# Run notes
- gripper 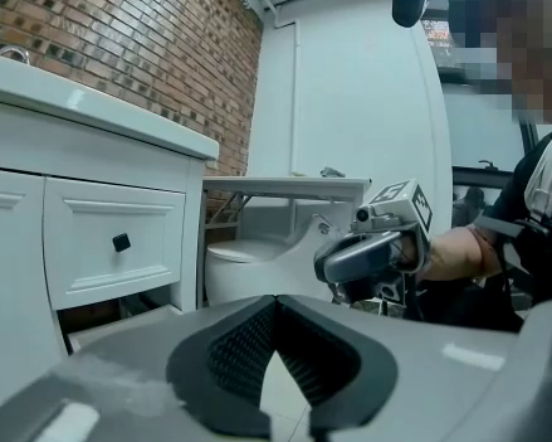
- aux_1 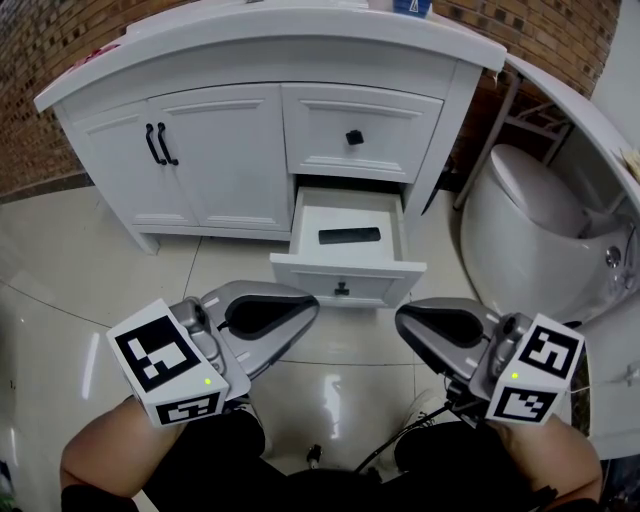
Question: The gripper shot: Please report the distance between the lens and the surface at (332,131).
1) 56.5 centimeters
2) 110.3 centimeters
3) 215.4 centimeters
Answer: 2) 110.3 centimeters

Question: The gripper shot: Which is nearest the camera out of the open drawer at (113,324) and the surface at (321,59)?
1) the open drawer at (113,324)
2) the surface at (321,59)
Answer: 1) the open drawer at (113,324)

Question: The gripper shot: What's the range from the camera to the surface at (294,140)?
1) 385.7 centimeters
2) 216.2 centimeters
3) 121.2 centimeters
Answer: 3) 121.2 centimeters

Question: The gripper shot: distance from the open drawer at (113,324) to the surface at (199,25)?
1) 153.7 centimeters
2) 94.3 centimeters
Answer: 1) 153.7 centimeters

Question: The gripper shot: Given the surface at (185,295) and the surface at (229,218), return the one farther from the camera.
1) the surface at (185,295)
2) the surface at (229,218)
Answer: 2) the surface at (229,218)

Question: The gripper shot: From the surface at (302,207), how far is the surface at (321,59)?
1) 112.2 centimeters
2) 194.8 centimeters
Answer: 1) 112.2 centimeters

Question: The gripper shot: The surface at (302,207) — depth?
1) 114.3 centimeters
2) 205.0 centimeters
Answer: 1) 114.3 centimeters

